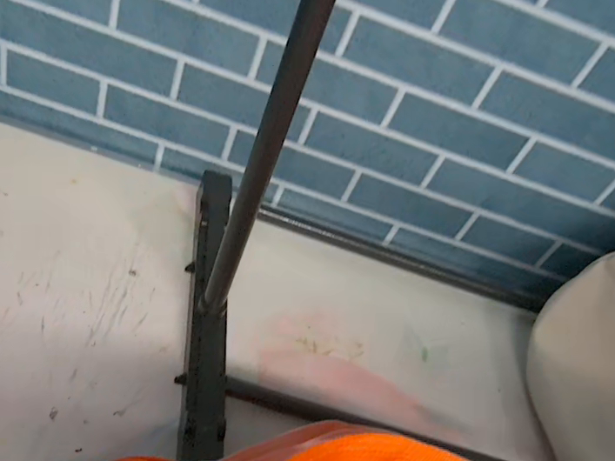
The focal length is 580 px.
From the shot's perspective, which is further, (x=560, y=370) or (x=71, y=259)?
(x=560, y=370)

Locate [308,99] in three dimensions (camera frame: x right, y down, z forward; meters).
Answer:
(-0.004, -0.100, 0.520)

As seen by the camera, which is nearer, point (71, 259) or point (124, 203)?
point (71, 259)

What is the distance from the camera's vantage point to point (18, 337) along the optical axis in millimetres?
361

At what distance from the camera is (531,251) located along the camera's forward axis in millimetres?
649

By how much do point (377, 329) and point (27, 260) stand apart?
0.291 metres

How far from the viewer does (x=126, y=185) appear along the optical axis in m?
0.514

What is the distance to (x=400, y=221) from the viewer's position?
609 mm

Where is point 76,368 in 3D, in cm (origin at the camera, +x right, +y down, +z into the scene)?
(-15.5, 8.6, 36.3)

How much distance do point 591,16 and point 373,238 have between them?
246 mm

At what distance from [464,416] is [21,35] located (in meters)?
0.461

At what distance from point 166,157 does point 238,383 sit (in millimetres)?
232

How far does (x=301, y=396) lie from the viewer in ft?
1.397

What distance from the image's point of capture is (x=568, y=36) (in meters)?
0.502

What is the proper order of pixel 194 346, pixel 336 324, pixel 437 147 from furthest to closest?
pixel 437 147 → pixel 336 324 → pixel 194 346

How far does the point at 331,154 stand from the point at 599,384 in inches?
11.45

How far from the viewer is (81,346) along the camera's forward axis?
0.377 meters

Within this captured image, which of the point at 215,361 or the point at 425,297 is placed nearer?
the point at 215,361

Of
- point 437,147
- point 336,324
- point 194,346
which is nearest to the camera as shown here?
point 194,346

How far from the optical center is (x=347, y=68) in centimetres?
50.6

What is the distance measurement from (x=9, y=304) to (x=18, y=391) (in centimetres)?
6.7

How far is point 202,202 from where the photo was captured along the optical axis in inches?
20.25

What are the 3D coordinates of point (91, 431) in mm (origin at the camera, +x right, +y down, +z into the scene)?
(-135, 117, 337)
